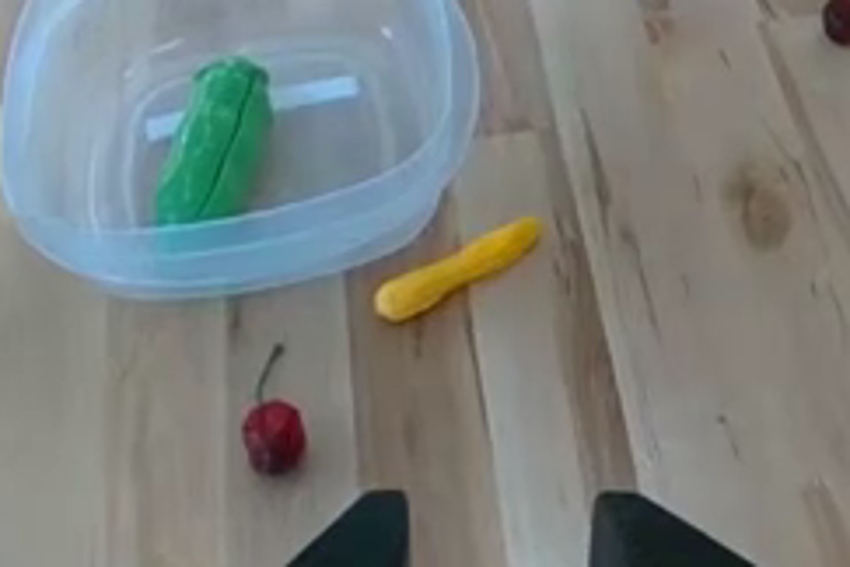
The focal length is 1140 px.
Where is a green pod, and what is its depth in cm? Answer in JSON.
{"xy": [215, 138], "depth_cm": 43.4}
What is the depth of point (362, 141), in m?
0.454
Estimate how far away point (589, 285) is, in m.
0.403
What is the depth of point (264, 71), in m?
0.457
